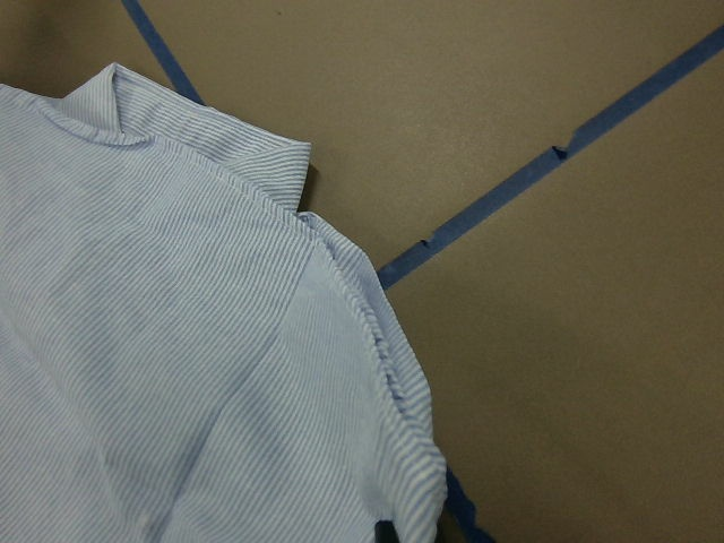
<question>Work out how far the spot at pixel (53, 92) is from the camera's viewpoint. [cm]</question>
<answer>Roughly 34.7 centimetres.</answer>
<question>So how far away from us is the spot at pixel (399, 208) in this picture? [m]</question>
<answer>About 0.245 metres from the camera.</answer>
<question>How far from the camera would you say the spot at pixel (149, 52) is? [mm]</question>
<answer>Close to 337 millimetres.</answer>
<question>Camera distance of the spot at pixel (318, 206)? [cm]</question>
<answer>It's 26.0 centimetres away.</answer>
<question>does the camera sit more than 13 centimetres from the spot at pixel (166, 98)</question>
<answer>yep</answer>
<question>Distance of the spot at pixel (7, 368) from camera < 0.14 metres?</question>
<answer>nope</answer>
